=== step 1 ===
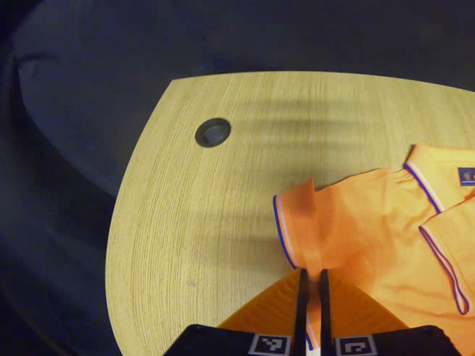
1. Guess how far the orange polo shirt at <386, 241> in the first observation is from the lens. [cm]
Approximately 20.0 centimeters
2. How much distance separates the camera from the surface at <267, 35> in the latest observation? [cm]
Approximately 30.5 centimeters
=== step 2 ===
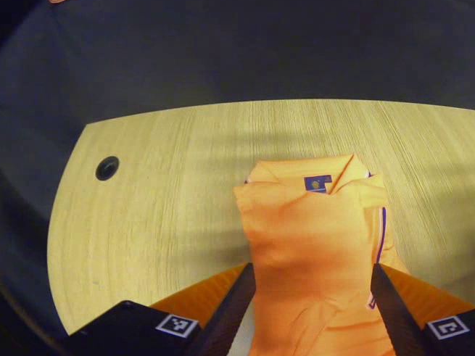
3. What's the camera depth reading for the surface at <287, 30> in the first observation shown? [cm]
Approximately 28.7 centimeters
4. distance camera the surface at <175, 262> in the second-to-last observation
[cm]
Approximately 27.1 centimeters
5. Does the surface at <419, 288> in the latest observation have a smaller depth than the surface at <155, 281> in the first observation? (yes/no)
Yes
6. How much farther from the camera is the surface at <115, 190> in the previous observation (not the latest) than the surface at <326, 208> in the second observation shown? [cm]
36.2 centimeters
